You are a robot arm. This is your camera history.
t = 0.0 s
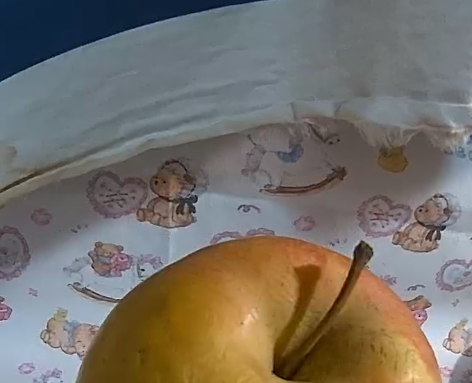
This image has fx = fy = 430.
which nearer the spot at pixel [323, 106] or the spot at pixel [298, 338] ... The spot at pixel [298, 338]
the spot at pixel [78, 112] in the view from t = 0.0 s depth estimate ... 14 centimeters
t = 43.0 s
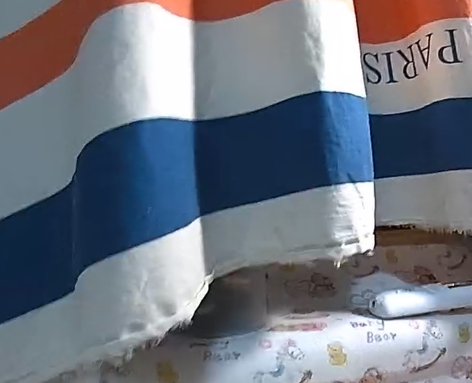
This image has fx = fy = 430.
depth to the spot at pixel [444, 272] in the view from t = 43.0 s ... 47 centimeters
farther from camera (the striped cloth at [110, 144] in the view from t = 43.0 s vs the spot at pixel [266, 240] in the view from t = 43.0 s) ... The spot at pixel [266, 240] in the view from t = 43.0 s
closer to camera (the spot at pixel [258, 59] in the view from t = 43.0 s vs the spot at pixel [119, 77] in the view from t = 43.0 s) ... The spot at pixel [119, 77] in the view from t = 43.0 s
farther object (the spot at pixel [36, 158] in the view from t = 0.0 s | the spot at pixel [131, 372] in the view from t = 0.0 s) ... The spot at pixel [36, 158] in the view from t = 0.0 s
